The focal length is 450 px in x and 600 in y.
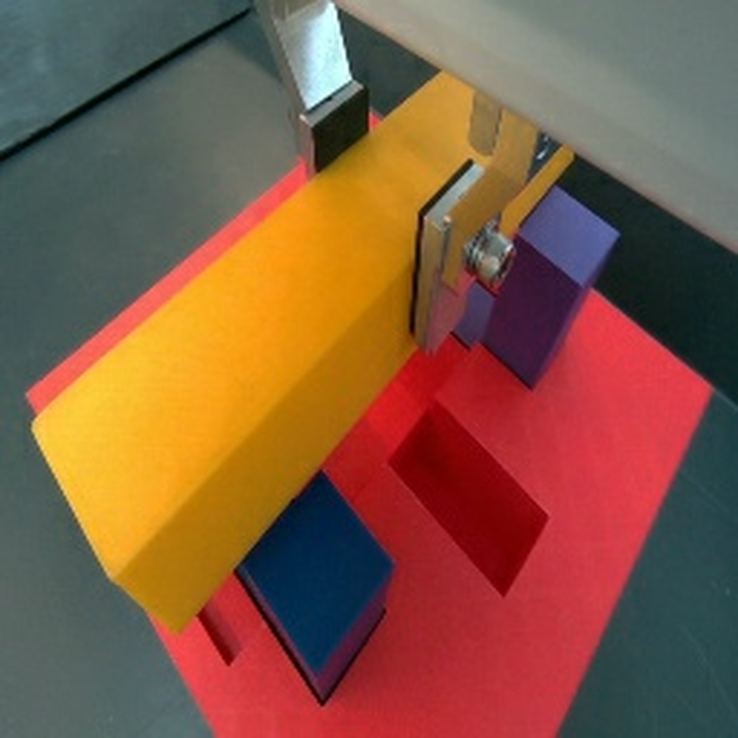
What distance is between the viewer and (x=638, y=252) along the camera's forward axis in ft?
0.914

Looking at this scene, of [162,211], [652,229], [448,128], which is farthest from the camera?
[162,211]

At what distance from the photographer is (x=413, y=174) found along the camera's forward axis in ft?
0.435

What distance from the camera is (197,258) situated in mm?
240

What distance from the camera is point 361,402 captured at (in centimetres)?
12.9

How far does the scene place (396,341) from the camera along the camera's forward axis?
13.2cm

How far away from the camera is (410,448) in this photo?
0.756 feet

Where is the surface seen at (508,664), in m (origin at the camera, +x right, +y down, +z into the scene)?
(0.054, 0.081, 0.162)

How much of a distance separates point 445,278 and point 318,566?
6.7cm

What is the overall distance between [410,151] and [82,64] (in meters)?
0.366

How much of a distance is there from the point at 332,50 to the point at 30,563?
0.770 ft

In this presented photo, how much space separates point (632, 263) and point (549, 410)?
133mm

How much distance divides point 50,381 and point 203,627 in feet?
0.380

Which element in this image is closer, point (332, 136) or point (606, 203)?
point (332, 136)

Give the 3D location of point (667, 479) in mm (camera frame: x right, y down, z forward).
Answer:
(133, 36, 193)

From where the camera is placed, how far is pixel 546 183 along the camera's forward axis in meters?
0.181

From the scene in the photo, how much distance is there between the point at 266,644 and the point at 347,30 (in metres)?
0.356

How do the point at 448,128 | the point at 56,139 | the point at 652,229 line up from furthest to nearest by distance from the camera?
the point at 56,139, the point at 652,229, the point at 448,128

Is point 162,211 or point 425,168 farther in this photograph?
point 162,211

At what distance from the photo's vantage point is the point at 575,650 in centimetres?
16.5

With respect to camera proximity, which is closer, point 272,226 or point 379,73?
point 272,226

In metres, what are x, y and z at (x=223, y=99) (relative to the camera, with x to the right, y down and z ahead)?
(-0.118, -0.174, 0.385)

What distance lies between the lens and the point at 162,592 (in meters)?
0.094
